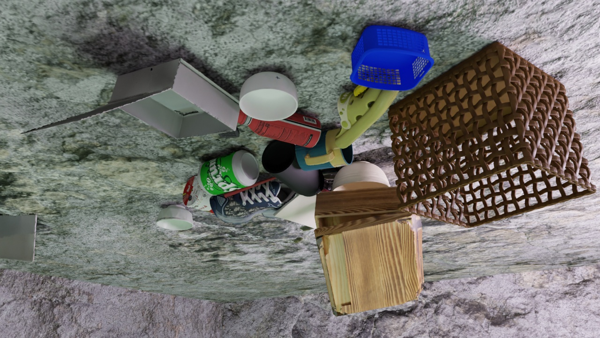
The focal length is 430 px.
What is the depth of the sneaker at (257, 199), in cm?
115.4
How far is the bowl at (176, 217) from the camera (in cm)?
138.3
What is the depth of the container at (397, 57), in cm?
67.6
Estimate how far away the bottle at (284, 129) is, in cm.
85.7
